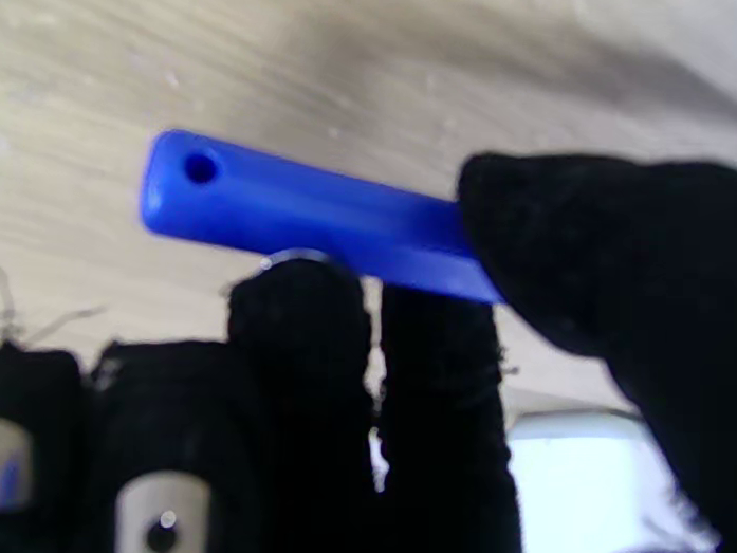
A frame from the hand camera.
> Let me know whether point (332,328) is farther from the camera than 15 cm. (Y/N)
N
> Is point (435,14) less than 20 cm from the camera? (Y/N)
Y
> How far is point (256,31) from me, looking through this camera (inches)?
3.7
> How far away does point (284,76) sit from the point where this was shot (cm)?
10.3
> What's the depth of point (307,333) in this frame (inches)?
3.2
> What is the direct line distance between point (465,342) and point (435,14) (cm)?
6.5
